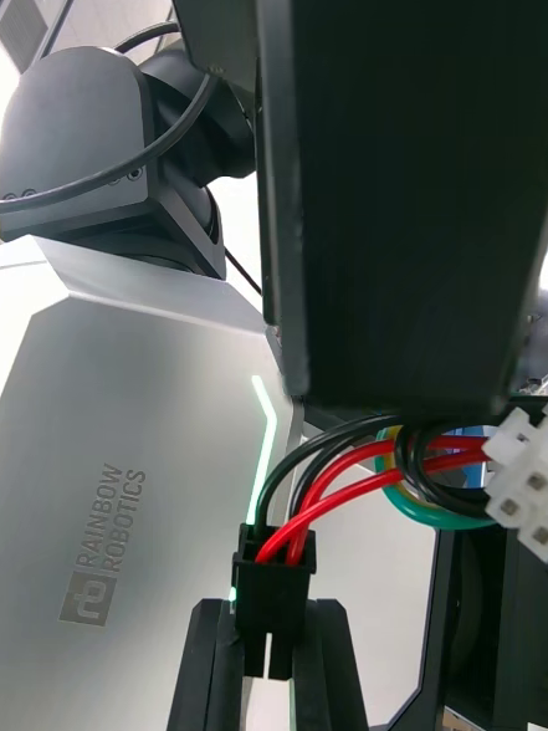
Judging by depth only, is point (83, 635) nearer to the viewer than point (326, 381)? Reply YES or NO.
NO

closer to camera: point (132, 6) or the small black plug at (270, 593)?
the small black plug at (270, 593)

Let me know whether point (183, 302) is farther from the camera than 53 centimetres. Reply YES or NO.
NO

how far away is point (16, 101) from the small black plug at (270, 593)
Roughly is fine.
approximately 32 centimetres

